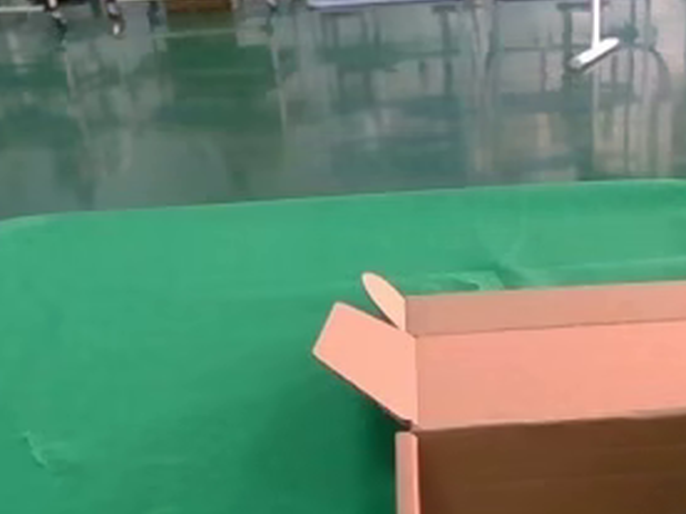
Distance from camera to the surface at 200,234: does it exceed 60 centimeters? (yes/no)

yes

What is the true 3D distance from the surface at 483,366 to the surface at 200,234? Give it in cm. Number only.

37.4

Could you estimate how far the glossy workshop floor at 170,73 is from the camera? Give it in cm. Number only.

425.8

